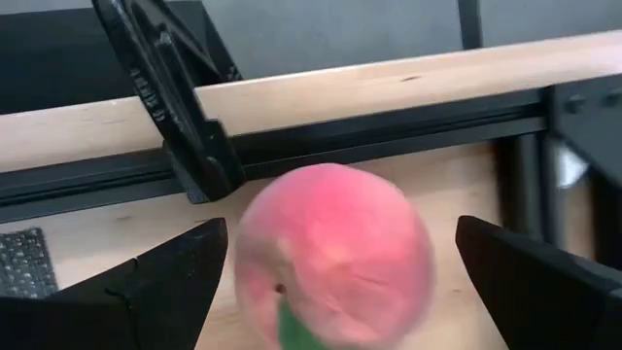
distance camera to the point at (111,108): 13.2 cm.
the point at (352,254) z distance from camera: 8.1 cm.
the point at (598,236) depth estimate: 17.0 cm.
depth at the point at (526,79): 15.4 cm.
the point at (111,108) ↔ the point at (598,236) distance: 25.0 cm.
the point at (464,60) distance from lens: 15.1 cm.
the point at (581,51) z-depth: 15.6 cm.
